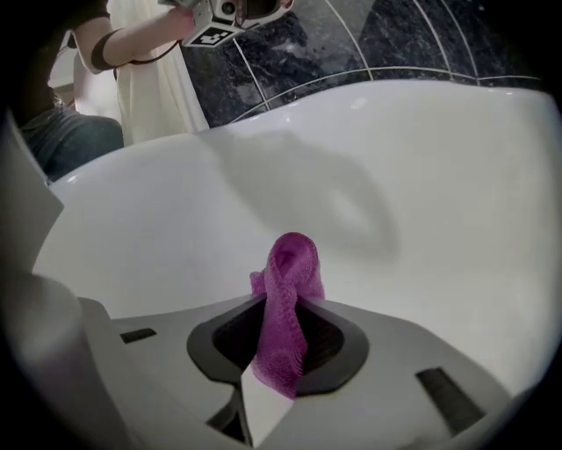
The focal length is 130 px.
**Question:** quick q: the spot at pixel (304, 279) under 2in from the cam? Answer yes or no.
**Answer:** no

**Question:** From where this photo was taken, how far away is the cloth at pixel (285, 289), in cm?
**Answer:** 8.9cm

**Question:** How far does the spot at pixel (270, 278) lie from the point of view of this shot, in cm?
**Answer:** 9.6cm

